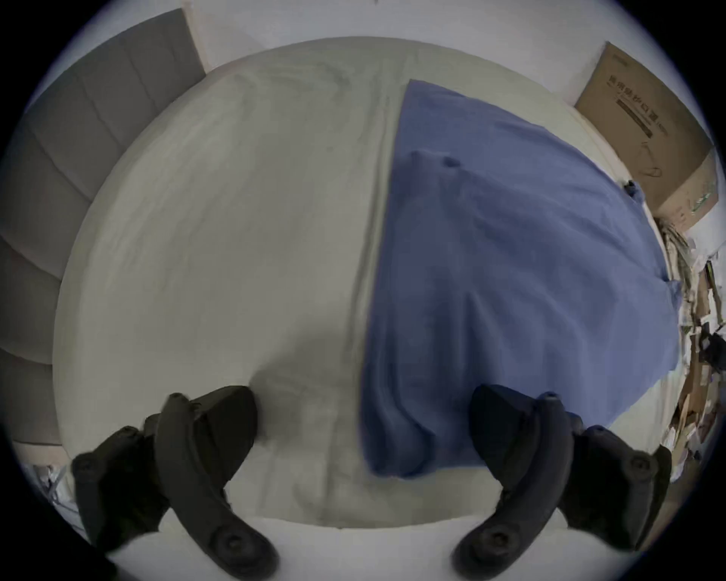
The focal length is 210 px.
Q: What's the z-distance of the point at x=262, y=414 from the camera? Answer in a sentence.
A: Relative to the camera, the point at x=262, y=414 sits at a depth of 7.7cm.
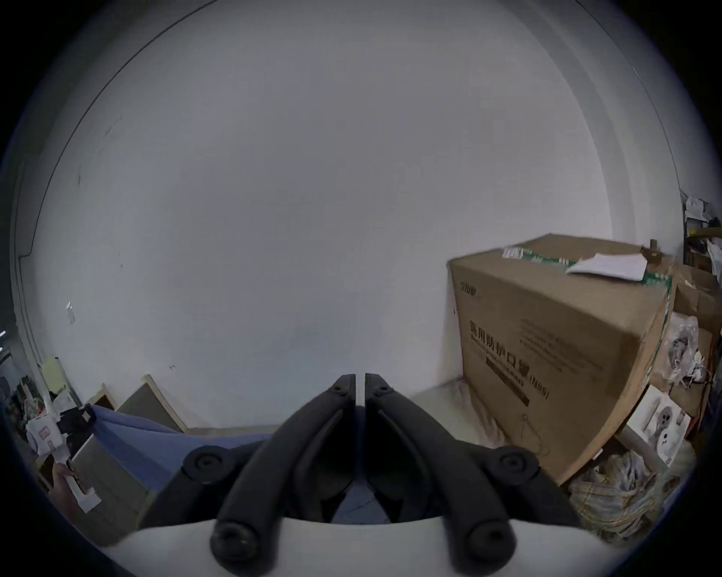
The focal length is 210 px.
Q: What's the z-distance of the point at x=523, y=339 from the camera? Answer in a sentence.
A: Relative to the camera, the point at x=523, y=339 sits at a depth of 36.6cm.
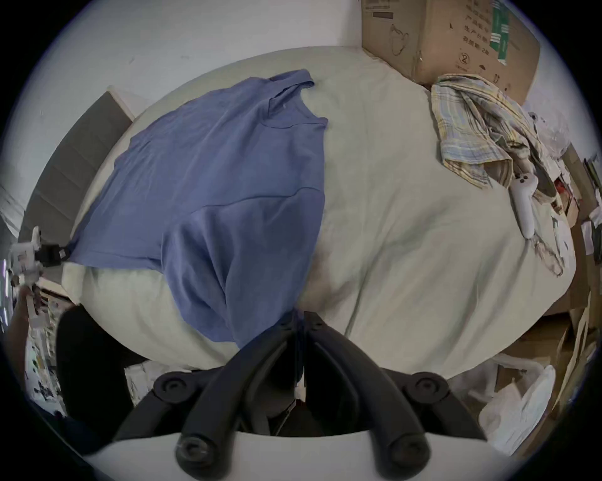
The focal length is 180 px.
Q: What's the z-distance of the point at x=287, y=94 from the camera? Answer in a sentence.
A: Relative to the camera, the point at x=287, y=94 sits at a depth of 24.9cm.
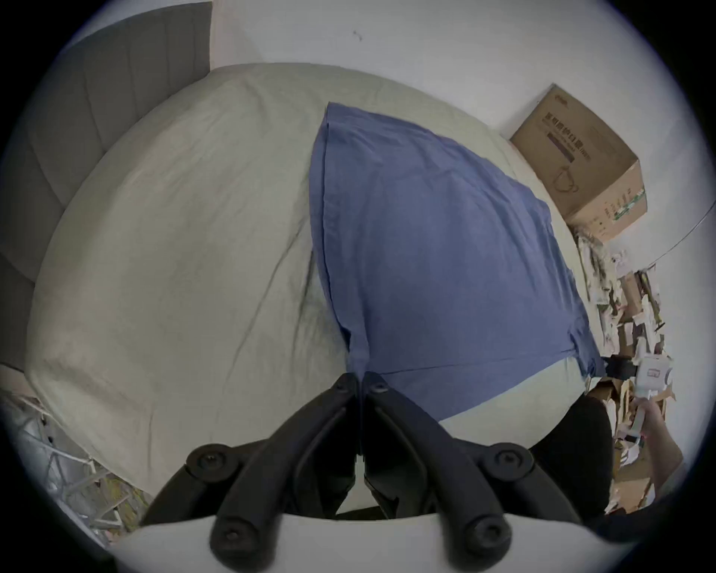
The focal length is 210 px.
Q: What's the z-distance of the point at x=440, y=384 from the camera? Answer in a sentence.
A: Relative to the camera, the point at x=440, y=384 sits at a depth of 18.9cm.
